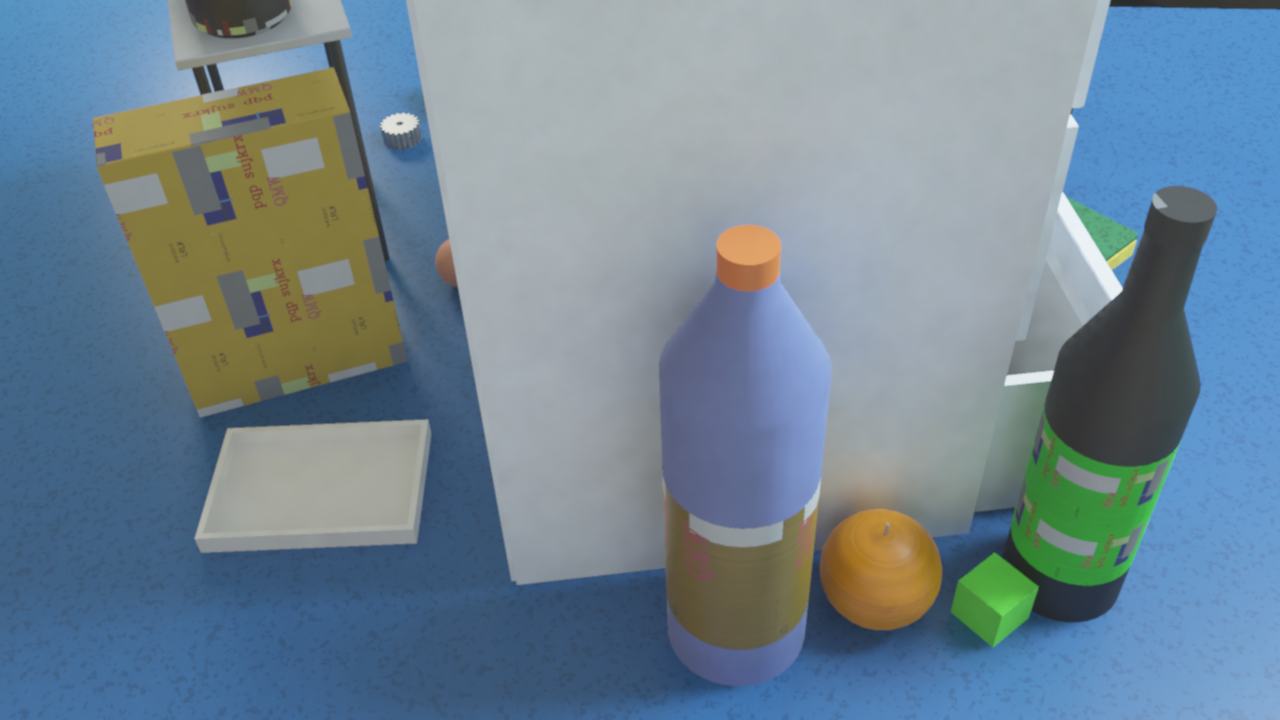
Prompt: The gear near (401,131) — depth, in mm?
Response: 1181 mm.

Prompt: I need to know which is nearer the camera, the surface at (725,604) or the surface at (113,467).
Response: The surface at (725,604).

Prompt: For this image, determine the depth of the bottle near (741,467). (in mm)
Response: 611 mm.

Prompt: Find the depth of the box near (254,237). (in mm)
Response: 849 mm.

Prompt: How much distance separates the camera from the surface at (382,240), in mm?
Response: 1051 mm.

